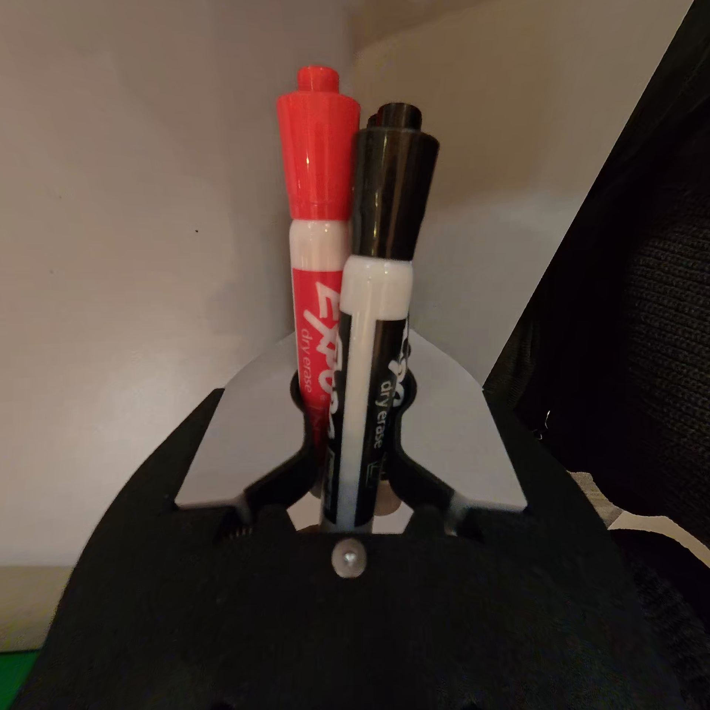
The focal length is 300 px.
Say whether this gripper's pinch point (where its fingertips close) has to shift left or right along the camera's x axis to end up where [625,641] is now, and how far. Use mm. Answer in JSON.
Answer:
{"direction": "right", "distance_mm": 42}

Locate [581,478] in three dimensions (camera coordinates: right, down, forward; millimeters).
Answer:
(246, 134, 324)

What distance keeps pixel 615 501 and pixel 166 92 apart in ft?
1.25

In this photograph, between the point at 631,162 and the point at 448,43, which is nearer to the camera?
the point at 448,43

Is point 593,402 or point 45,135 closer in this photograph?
point 45,135

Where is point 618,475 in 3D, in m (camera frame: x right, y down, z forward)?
(0.193, 0.088, 0.218)

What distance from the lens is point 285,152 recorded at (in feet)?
0.22

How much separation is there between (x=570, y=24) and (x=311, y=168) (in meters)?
0.14

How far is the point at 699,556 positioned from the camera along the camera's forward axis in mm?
410

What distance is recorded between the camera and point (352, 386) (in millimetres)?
75

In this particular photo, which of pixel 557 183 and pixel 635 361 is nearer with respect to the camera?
pixel 557 183

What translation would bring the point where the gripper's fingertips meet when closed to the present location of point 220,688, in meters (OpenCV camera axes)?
(-0.015, 0.051, -0.107)

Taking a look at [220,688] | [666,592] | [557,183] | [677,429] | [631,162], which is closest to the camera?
[220,688]

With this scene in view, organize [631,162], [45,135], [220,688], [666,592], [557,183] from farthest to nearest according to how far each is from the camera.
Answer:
[631,162]
[666,592]
[557,183]
[45,135]
[220,688]

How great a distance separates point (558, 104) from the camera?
0.13 m

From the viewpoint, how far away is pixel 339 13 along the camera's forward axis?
99mm

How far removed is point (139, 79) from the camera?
3.75 inches

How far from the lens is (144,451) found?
0.503 ft

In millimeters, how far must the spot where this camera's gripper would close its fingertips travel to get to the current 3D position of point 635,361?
185

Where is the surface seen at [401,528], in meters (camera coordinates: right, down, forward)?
(0.036, 0.136, 0.233)

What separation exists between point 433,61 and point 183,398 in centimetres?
17.6

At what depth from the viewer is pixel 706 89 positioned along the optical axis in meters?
0.20

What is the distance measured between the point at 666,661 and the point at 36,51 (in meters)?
0.39

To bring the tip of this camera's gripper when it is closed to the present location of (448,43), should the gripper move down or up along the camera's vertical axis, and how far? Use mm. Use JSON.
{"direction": "up", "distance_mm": 105}

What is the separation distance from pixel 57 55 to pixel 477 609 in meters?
0.17

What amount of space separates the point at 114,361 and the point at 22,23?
0.356ft

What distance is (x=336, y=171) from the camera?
2.61 inches
